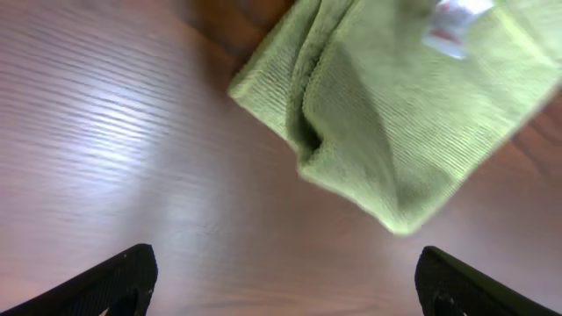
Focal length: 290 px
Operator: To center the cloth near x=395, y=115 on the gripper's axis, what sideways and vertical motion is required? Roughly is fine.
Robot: Right 7 centimeters, up 2 centimeters
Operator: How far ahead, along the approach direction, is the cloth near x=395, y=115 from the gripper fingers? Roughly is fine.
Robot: 9 centimeters
